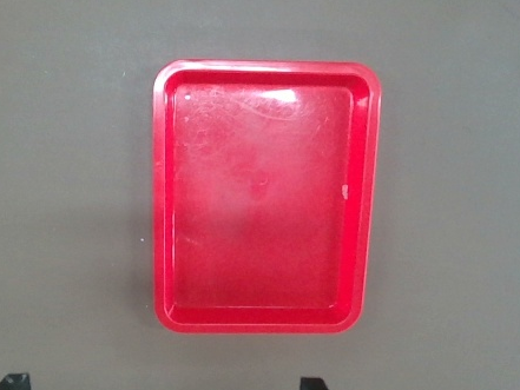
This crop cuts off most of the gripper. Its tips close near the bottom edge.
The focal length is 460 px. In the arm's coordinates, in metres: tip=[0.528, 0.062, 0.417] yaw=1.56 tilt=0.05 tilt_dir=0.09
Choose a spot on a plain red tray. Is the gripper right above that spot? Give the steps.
Plain red tray: at (263, 163)
Spot straight below the gripper: (186, 213)
Offset right in the picture ≈ 0.096 m
Offset up in the picture ≈ 0.061 m
Picture right, in the arm's axes = (cos(yaw), sin(yaw)) = (cos(1.56), sin(1.56)) = (0.011, 1.000)
Picture up, in the arm's axes = (-sin(yaw), cos(yaw)) = (-1.000, 0.011)
Move = offset right × picture right + offset up × picture up = 0.096 × (0.011, 1.000) + 0.061 × (-1.000, 0.011) = (-0.060, 0.097) m
Target = tip + move = (0.528, 0.062) + (-0.060, 0.097) = (0.468, 0.159) m
Distance to move = √((-0.060)² + 0.097²) = 0.114 m
Lined up (within 0.02 m)? 0.114 ≥ 0.02, so no
